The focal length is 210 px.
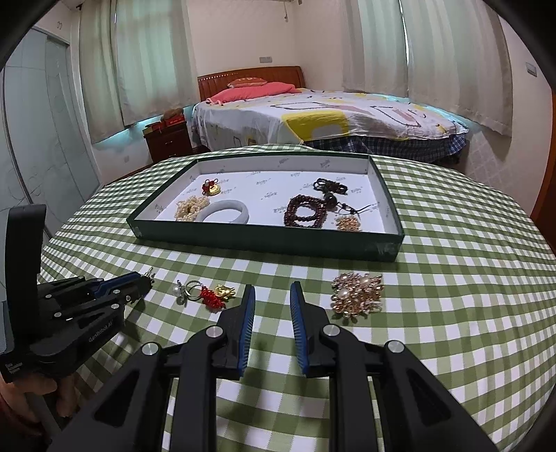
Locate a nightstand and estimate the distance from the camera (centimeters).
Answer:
[168,139], 179.1 centimeters

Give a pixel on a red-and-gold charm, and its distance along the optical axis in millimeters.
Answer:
(217,293), 174 millimeters

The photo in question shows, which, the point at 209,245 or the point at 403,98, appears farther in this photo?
the point at 403,98

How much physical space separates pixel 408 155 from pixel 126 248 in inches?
40.70

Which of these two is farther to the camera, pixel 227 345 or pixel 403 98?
pixel 403 98

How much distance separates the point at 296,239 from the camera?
0.190m

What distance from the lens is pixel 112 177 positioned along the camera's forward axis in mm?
1971

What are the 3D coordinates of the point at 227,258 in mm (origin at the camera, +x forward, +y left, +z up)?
(215, 45, -21)

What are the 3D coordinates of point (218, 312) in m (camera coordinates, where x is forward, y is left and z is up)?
(0.167, 0.044, -0.062)

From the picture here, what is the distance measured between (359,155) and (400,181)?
8.5 centimetres

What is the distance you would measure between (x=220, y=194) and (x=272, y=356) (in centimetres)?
25.7

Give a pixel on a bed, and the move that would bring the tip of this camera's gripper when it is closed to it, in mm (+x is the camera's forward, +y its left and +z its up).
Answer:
(330,114), offset (402, -172, 399)

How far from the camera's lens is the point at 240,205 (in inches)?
10.73

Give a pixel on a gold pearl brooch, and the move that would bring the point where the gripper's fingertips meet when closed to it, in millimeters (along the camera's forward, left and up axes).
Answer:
(358, 293), offset (18, -64, -5)

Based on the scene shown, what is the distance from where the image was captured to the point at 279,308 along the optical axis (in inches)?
6.47

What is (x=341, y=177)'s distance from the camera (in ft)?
1.057

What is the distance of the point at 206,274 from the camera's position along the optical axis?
20.1 centimetres

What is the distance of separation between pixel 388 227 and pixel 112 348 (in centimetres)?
30.5

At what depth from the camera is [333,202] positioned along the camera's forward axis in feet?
0.821

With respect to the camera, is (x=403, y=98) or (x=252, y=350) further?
(x=403, y=98)

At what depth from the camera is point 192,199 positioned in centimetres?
28.9
